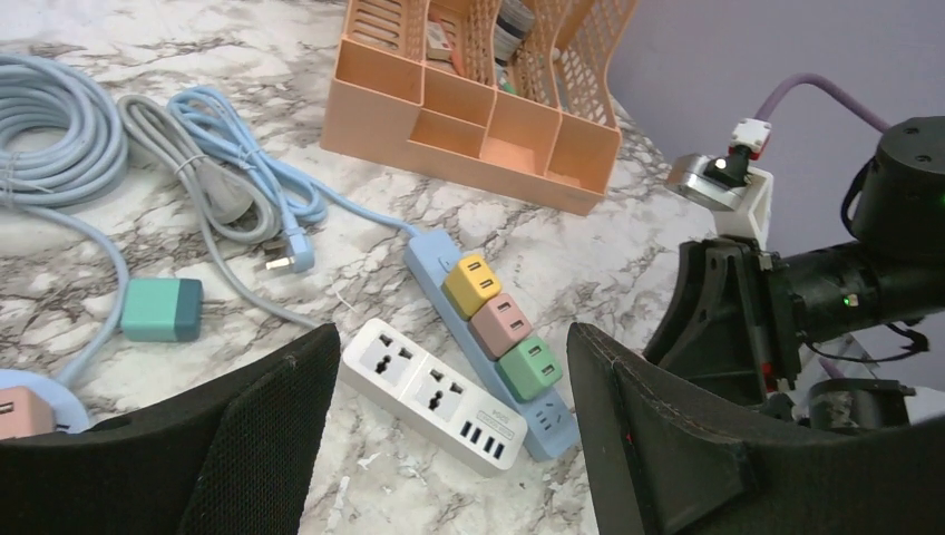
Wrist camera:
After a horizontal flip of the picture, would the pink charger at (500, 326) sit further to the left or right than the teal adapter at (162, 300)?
left
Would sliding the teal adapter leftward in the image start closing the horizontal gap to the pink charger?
no
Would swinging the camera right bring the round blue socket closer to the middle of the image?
no
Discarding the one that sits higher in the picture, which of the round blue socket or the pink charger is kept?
the round blue socket
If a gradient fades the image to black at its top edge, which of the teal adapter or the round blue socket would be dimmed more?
the teal adapter
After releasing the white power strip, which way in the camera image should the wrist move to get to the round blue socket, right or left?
left
